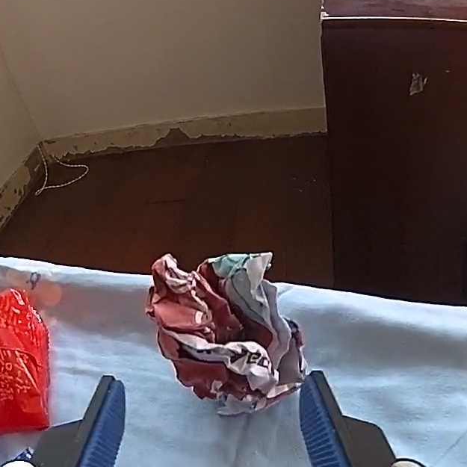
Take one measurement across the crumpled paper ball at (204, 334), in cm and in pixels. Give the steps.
Physical size ≈ 4.6 cm
Edges: (159, 351), (277, 308)
Apparent size = √((277 − 159)² + (351 − 308)²) = 126 px
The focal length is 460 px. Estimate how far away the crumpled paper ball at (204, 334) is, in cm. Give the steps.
Depth = focal length × physical size ÷ apparent size = 460 × 4.6 ÷ 126 = 16.8 cm
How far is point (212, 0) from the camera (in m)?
1.003
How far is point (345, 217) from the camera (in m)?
0.528
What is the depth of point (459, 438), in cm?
15.8
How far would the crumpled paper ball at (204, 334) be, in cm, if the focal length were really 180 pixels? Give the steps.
Depth = focal length × physical size ÷ apparent size = 180 × 4.6 ÷ 126 = 6.6 cm
